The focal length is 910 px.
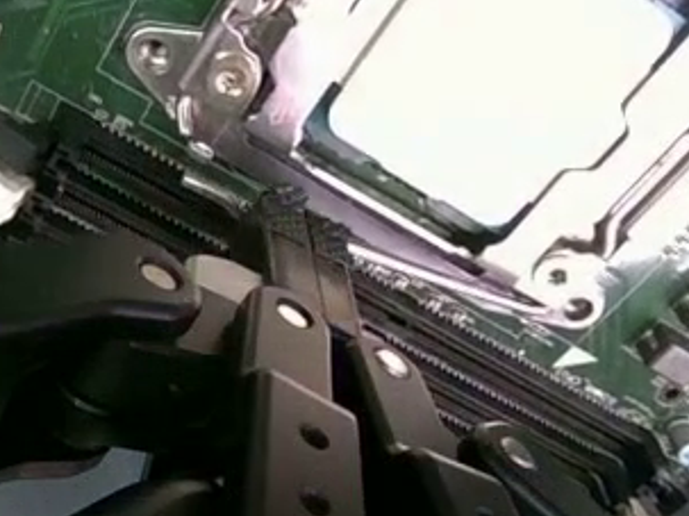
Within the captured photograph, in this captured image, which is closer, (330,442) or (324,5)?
(330,442)

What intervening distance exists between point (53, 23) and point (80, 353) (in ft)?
0.23

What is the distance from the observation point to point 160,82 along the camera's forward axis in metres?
0.15

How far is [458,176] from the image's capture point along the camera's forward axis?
15.7 cm

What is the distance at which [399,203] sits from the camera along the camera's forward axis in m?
0.16

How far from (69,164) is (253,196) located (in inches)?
1.33

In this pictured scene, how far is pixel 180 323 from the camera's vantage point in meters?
0.11

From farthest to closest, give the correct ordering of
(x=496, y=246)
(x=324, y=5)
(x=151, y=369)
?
(x=496, y=246) → (x=324, y=5) → (x=151, y=369)

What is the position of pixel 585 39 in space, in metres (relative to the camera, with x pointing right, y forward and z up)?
(0.036, 0.147, 0.033)

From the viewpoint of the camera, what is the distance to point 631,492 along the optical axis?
0.20 meters

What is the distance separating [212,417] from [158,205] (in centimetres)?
6.7

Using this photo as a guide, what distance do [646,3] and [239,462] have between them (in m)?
0.10

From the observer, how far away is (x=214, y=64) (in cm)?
14.6

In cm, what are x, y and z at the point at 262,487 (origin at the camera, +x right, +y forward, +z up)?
(-0.7, 7.9, -2.0)

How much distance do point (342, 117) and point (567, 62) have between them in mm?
36

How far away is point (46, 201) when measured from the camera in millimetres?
148

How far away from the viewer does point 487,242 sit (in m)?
0.17

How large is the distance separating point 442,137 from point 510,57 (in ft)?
0.05

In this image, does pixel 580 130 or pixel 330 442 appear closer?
pixel 330 442

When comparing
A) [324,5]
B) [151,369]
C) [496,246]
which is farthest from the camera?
[496,246]

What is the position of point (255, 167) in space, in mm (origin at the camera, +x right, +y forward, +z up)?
(-16, 159, 16)

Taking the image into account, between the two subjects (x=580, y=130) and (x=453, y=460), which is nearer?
(x=453, y=460)

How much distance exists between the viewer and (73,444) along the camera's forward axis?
4.12 inches
